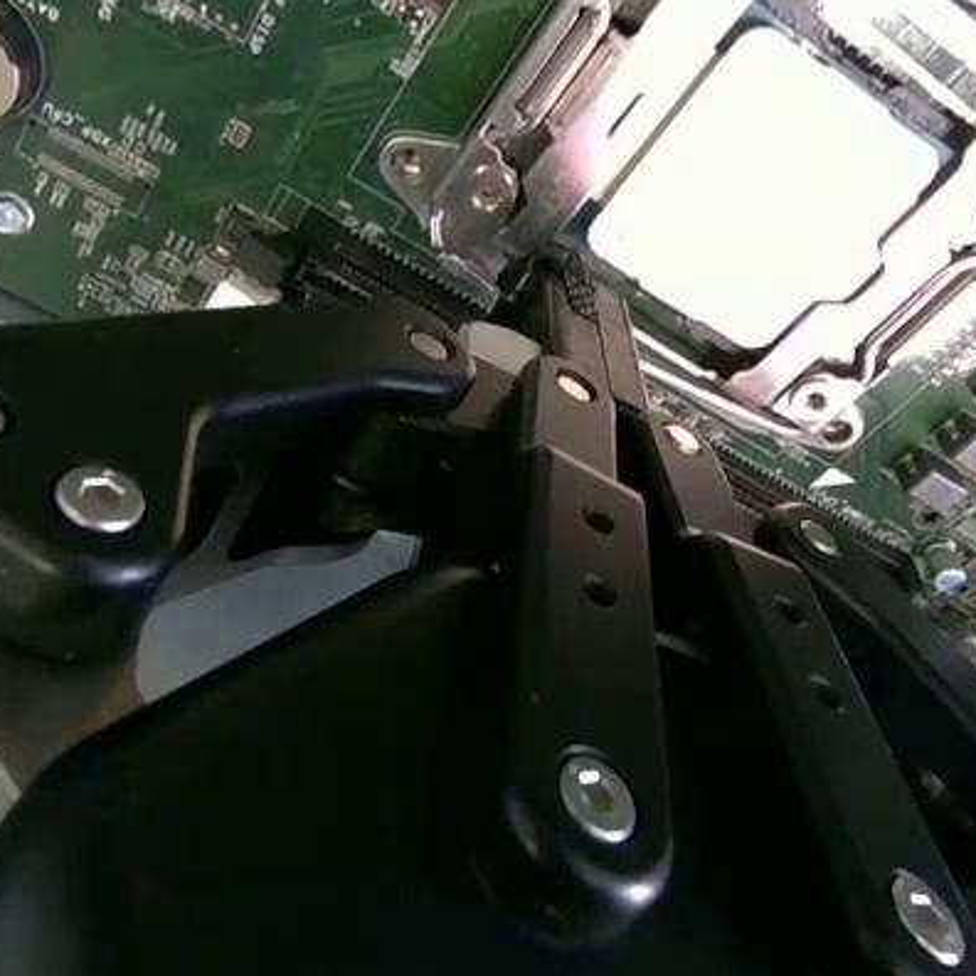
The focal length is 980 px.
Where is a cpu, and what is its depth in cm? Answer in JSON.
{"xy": [765, 186], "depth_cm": 15.0}
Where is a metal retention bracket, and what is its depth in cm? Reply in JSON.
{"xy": [521, 146], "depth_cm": 15.1}
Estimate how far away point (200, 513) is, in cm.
9.6
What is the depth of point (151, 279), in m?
0.174
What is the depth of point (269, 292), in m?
0.156
